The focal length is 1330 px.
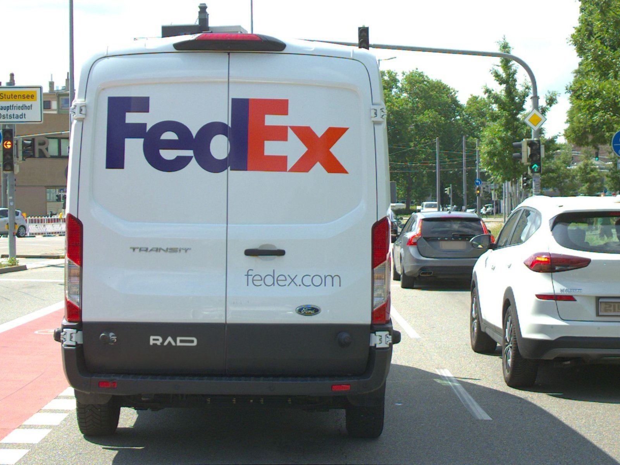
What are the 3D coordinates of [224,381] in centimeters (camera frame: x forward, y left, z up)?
(757, 49, -84)

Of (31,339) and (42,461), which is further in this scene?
(31,339)

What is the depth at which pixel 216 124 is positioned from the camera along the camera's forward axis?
761cm

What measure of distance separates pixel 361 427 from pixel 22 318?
10047 millimetres

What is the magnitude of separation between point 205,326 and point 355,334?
86 cm

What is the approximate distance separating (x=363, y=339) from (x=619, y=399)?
3.98 metres

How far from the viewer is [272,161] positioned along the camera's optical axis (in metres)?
7.62

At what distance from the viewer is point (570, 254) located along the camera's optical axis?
1064cm

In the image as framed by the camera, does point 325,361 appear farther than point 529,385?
No

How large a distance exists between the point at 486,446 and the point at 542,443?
417 mm

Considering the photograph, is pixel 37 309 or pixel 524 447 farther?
pixel 37 309

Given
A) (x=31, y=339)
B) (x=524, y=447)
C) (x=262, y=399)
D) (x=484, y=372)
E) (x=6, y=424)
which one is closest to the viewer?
(x=262, y=399)

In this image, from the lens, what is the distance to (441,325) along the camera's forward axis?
17292 millimetres

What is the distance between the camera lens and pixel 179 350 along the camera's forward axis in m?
7.66

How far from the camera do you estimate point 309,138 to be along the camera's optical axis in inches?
301

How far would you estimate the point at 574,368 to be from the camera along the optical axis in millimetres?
11153

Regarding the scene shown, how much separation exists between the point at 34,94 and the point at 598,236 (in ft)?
82.7

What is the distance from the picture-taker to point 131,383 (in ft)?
24.9

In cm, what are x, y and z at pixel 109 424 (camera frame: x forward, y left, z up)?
(832, 126, -120)

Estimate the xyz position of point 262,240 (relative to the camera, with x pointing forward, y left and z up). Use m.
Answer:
(7.56, 0.27, -0.04)

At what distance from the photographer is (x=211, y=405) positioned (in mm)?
8595

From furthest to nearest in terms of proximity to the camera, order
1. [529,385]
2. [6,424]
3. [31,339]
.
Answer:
[31,339], [529,385], [6,424]

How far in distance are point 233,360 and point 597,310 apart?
393 centimetres
